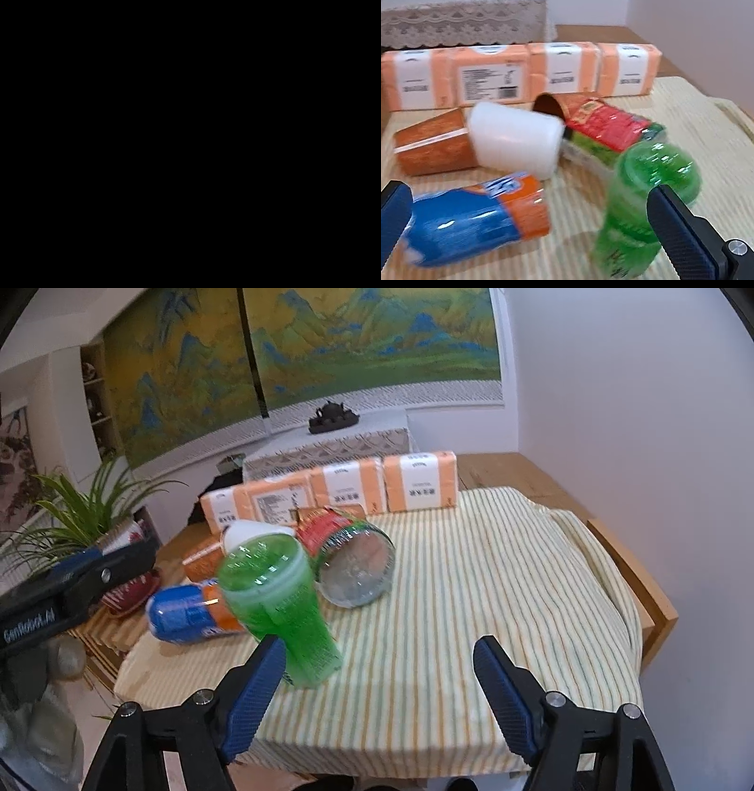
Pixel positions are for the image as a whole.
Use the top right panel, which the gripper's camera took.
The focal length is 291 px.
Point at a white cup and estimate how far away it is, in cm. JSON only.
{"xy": [514, 140], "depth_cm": 29.7}
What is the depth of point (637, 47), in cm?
47.3
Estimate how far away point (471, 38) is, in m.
1.104
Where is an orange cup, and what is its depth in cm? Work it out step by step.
Location: (434, 149)
Edge pixels: (426, 120), (440, 173)
Size in pixels = sqrt((440 - 426)^2 + (173 - 120)^2) = 55 px
Real size: about 6.1 cm
Depth = focal length * real size / size in pixels = 291 * 6.1 / 55 = 32.3 cm
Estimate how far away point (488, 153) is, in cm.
30.2
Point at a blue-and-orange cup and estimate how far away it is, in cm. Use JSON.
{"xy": [472, 218], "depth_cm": 21.1}
